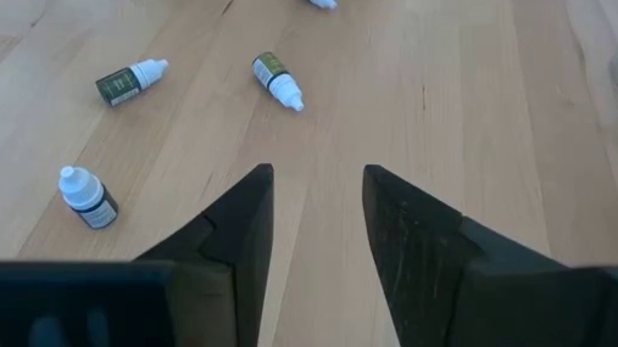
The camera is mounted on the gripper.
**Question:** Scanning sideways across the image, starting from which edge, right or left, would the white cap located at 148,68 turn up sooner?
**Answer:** Left

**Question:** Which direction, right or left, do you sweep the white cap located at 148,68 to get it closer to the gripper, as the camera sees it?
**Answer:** Right

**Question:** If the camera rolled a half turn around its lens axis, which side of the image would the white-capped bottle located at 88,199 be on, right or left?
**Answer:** Right

